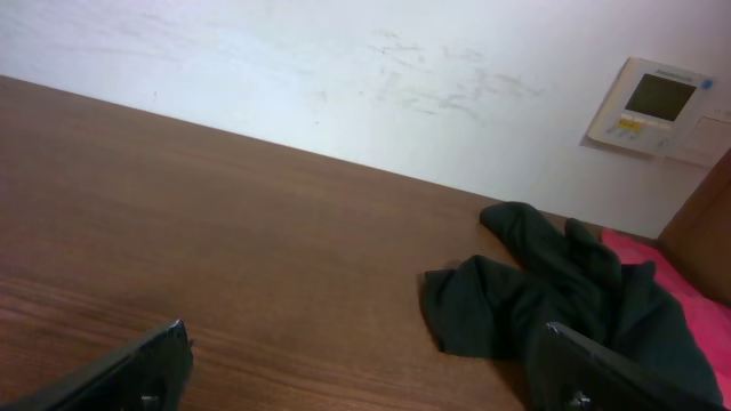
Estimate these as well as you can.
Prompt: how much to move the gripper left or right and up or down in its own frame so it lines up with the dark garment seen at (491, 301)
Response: right 0.127 meters, down 0.169 meters

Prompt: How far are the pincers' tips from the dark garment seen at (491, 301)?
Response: around 0.307 meters

